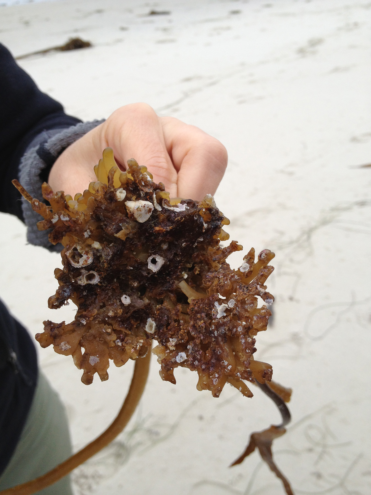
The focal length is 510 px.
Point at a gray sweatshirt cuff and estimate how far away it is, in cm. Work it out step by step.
Pixel: (35, 167)
Edge pixels: (28, 242), (58, 129)
Size in pixels = √((58 − 28)² + (242 − 129)²) = 117 px
True size ≈ 8.0 cm
Depth = focal length × true size ÷ size in pixels = 510 × 8.0 ÷ 117 = 34.9 cm
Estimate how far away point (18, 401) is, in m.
0.401
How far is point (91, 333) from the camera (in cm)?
23.7
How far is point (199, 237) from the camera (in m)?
0.241
